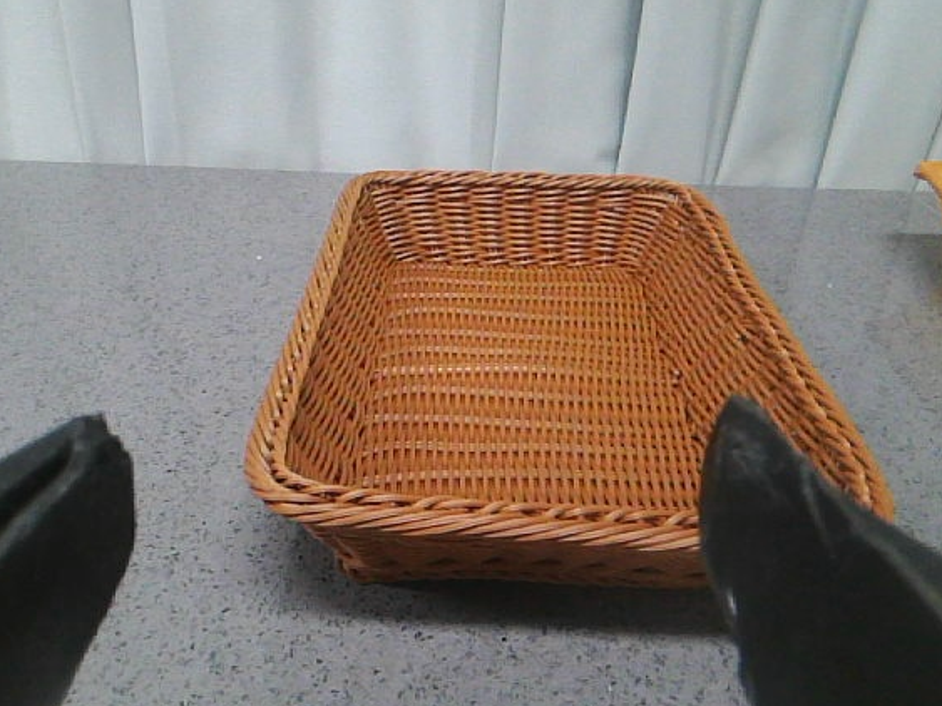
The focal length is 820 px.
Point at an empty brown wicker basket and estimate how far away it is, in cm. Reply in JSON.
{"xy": [537, 516], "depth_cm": 28.8}
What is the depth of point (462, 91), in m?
0.722
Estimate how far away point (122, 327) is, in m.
0.513
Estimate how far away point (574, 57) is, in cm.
70.3
